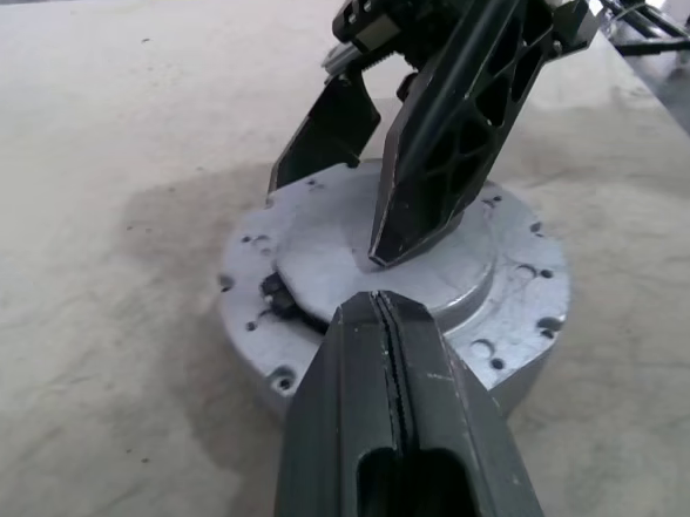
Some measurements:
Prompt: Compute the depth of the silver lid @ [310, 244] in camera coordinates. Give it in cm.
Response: 12.8 cm

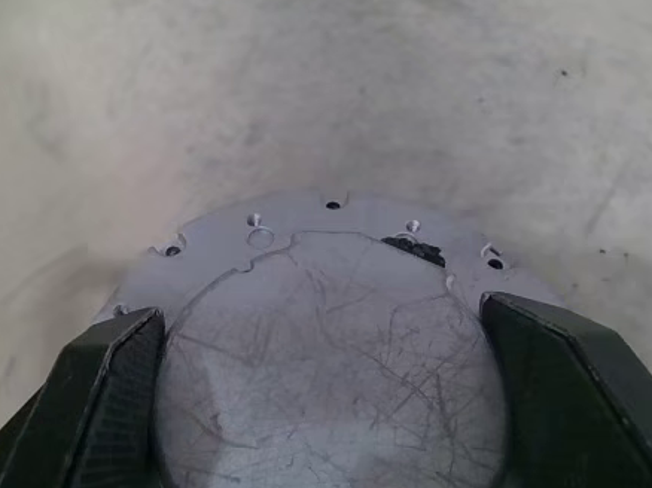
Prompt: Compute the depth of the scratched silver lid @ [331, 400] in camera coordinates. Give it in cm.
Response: 9.1 cm

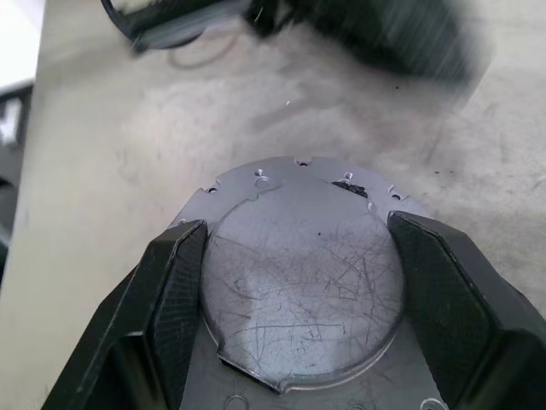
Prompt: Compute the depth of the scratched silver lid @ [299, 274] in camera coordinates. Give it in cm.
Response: 9.4 cm

